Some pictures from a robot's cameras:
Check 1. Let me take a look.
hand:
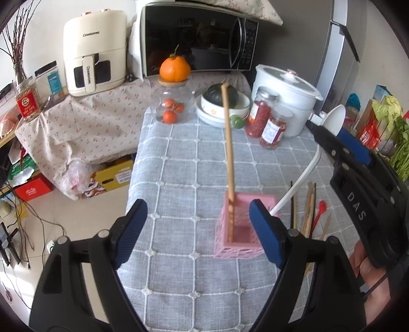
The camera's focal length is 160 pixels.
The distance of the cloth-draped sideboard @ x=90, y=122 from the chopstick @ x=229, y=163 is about 506mm.
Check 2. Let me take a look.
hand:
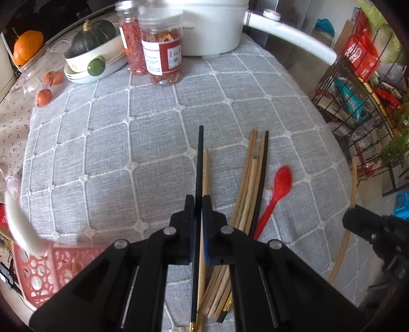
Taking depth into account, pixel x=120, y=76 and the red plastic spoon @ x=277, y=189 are 316mm apart.
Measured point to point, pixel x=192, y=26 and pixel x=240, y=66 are 120mm apart.
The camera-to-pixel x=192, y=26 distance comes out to 186mm.
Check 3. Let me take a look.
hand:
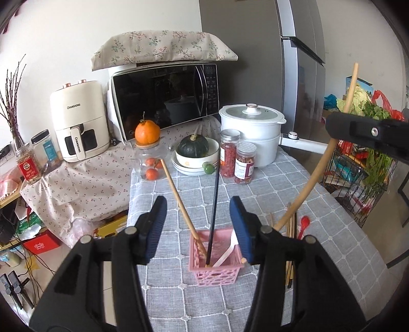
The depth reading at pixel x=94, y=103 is 466mm.
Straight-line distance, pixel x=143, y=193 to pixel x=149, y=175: 71mm.
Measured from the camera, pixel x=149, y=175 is 504mm away.
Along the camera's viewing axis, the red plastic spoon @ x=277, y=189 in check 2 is 166mm out.
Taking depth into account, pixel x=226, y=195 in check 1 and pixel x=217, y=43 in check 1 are 525mm apart.
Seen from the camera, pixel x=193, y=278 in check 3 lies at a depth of 243mm.
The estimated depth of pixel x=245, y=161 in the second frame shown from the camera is 184mm.
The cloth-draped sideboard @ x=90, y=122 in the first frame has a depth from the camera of 441mm.
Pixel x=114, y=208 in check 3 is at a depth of 570mm.
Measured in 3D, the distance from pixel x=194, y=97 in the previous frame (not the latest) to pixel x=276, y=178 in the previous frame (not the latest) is 160mm.
